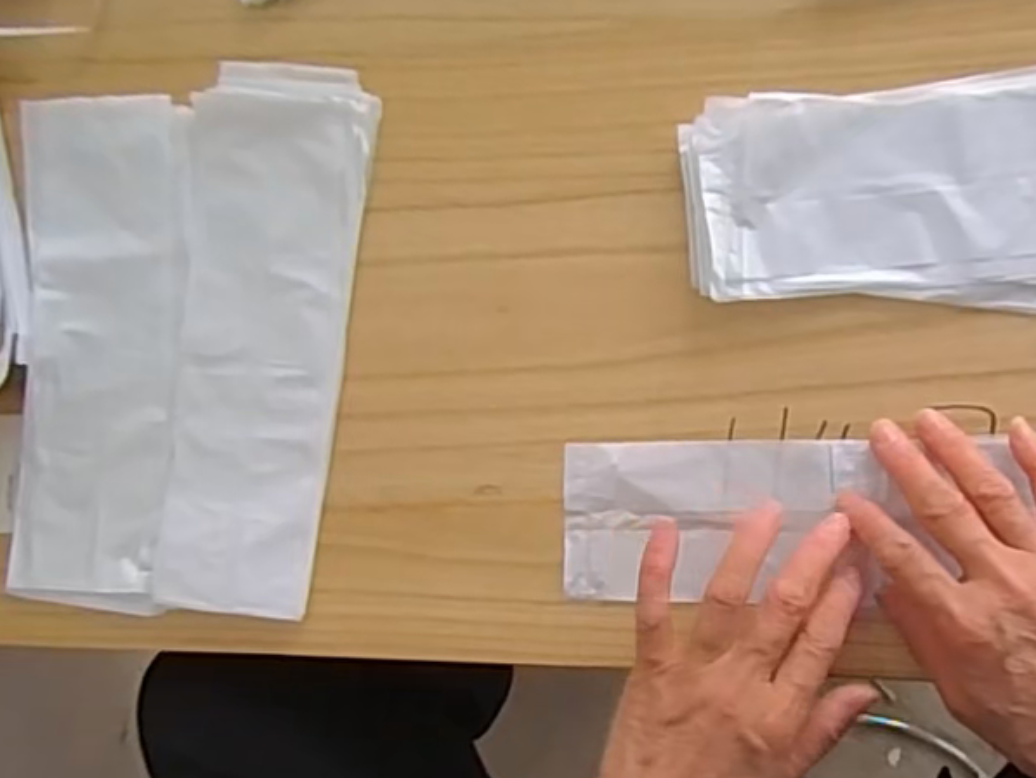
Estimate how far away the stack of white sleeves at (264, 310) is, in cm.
48.5
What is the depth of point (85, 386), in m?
0.501
